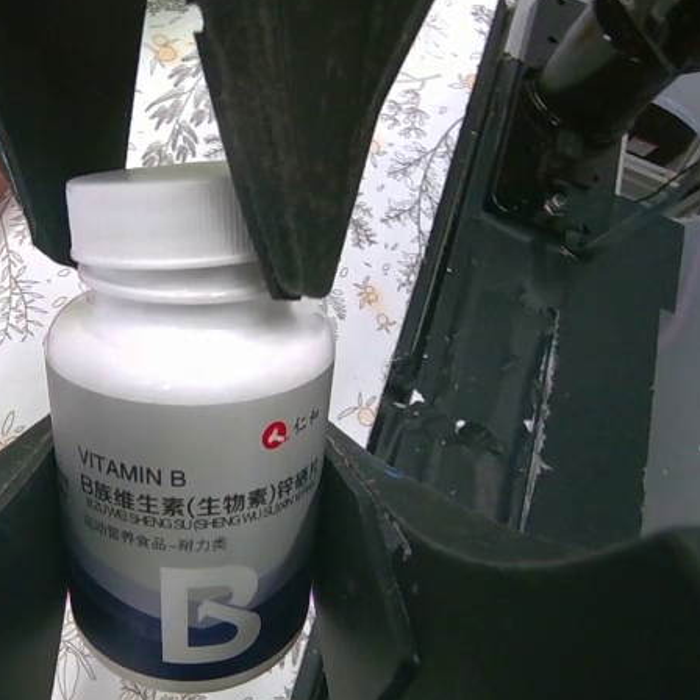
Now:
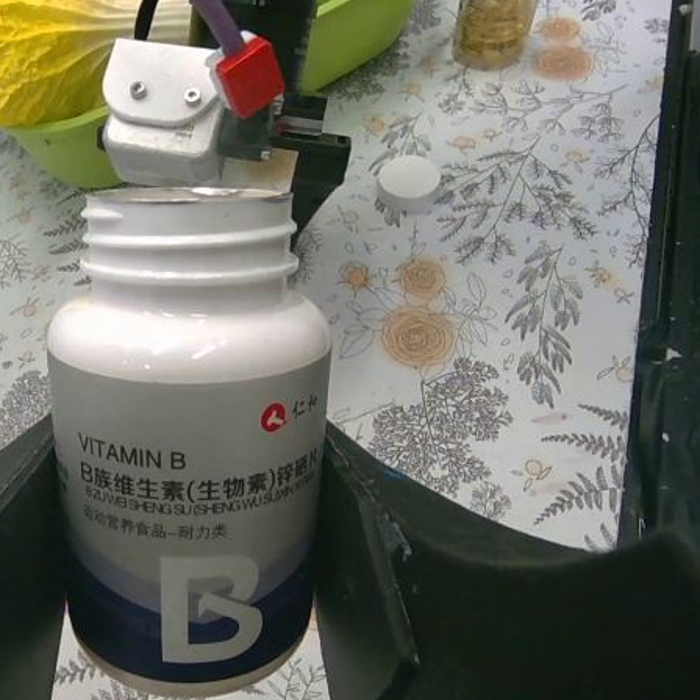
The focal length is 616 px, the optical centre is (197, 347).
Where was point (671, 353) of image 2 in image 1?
[415, 396]
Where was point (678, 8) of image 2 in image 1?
[505, 0]
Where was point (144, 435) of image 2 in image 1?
moved
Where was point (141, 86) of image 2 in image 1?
out of view
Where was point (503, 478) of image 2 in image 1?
hidden
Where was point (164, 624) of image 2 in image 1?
moved
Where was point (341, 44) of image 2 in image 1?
out of view
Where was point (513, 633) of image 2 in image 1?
on the gripper
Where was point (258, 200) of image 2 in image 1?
moved
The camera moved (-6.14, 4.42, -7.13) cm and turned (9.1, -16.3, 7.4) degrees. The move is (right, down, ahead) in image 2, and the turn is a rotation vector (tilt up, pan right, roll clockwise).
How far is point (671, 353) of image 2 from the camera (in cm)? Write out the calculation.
Match in image 1: (415, 396)
Lens distortion: too large to triangulate
Depth ≈ 31.6 cm
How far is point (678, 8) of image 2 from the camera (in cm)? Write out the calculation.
Match in image 1: (505, 0)
Lens distortion: too large to triangulate
Depth ≈ 44.6 cm
